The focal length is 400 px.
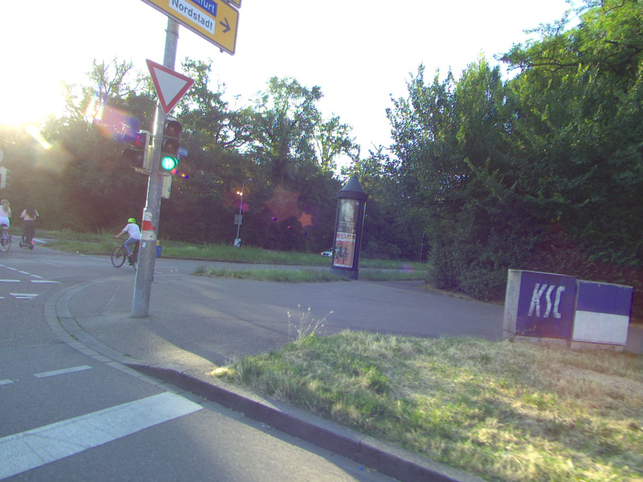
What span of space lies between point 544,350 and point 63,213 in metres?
38.4

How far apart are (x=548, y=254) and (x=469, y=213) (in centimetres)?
318

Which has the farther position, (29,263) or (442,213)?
(442,213)

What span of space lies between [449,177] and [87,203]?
38.3m

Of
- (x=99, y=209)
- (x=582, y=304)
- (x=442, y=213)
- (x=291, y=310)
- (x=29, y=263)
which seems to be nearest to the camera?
(x=582, y=304)

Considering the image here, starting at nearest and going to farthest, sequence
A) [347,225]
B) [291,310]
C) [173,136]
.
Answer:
[173,136] → [291,310] → [347,225]

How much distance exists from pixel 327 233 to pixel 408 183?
145 ft

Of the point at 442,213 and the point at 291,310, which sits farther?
the point at 442,213

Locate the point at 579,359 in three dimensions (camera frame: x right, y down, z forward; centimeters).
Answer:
(405, 178, 602)

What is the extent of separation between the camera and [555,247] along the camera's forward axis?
44.3 feet

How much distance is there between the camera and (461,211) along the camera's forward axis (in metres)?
16.7

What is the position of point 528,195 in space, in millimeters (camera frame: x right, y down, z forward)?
(7348, -1545, 13839)

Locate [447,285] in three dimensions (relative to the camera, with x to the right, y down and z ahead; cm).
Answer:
(566, 194, 1749)

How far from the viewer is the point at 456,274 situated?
16.6 metres

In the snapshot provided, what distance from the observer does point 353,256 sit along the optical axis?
67.4 feet

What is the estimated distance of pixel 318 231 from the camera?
61412mm

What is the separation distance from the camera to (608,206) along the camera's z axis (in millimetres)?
12300

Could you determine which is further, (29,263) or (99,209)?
(99,209)

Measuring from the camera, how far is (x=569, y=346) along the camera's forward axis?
6961 mm

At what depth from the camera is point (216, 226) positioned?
4384 cm

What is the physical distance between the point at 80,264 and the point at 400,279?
17387 millimetres

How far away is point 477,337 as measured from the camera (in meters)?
7.74

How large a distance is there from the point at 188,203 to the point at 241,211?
24.2 ft
